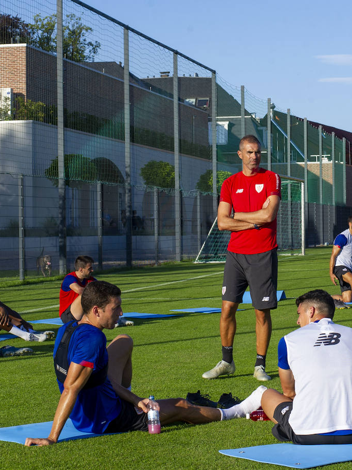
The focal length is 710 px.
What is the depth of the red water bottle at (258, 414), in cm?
511.7
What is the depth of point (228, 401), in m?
5.309
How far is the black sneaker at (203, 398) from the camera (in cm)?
519.5
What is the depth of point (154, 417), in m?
4.750
